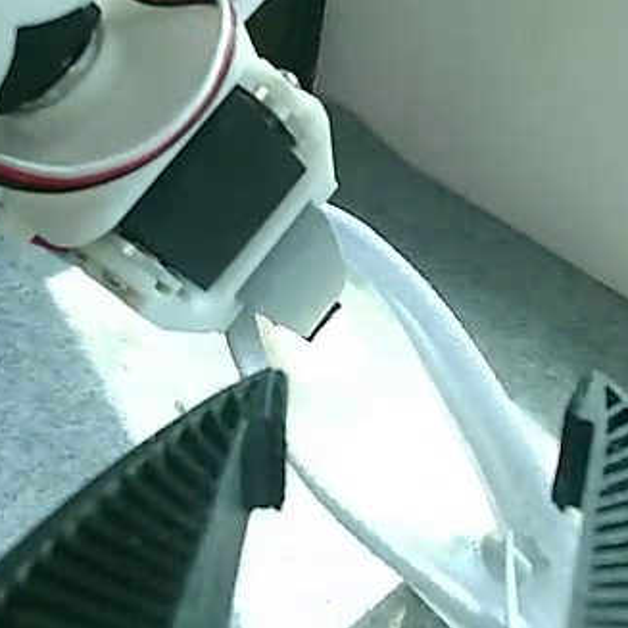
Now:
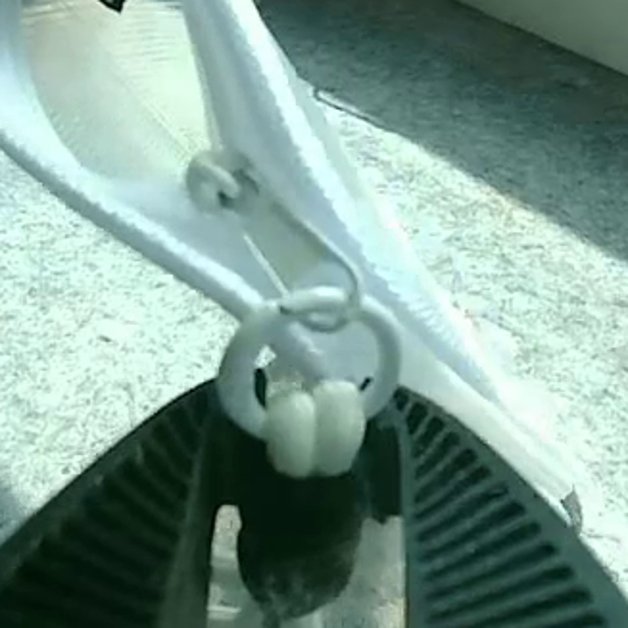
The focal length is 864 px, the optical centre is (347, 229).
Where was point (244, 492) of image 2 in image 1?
moved
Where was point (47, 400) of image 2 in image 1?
hidden
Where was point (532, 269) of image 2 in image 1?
hidden
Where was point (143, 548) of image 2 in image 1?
on the gripper
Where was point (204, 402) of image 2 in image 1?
on the gripper
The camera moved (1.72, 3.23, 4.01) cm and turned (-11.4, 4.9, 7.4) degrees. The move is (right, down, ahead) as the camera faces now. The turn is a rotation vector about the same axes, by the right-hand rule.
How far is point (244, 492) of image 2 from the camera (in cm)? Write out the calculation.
Same point in image 1: it moved, so can't triangulate
Estimated depth ≈ 12.1 cm
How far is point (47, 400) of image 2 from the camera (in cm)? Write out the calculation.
Same point in image 1: hidden, so can't triangulate
Estimated depth ≈ 28.6 cm
